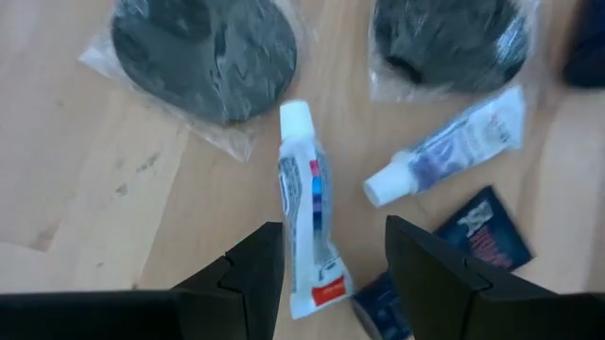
Give the lateral move that would center the gripper on the white tube @ (x=484, y=132).
About 0.083 metres to the right.
Would moving the gripper 0.1 metres in its pointing direction leave it still before the white tube @ (x=484, y=132)? True or false?
False
How far up or down in the gripper frame must the TCP shift to be aligned with the white tube @ (x=484, y=132)?
It's 0.021 metres up.
